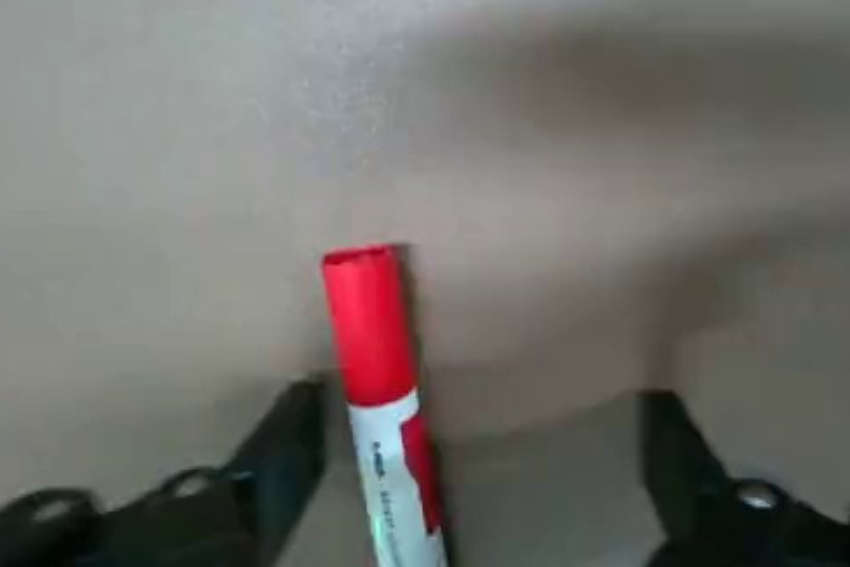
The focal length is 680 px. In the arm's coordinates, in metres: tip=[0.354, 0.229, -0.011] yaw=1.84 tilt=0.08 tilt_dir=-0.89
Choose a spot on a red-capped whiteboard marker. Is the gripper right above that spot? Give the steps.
Red-capped whiteboard marker: at (358, 277)
Where the gripper would land: (487, 405)
Gap right in the picture ≈ -0.021 m
Gap up in the picture ≈ 0.038 m
Picture right, in the arm's axes = (cos(yaw), sin(yaw)) = (cos(1.84), sin(1.84)) = (-0.266, 0.964)
Picture up, in the arm's axes = (-sin(yaw), cos(yaw)) = (-0.964, -0.266)
Move = gap right * picture right + gap up * picture up = -0.021 * (-0.266, 0.964) + 0.038 * (-0.964, -0.266) = (-0.031, -0.030) m
New position = tip + move = (0.354, 0.229) + (-0.031, -0.030) = (0.323, 0.199) m
Distance to move = sqrt((-0.031)^2 + (-0.030)^2) = 0.043 m
Lined up (within 0.02 m)? 0.043 >= 0.02, so no
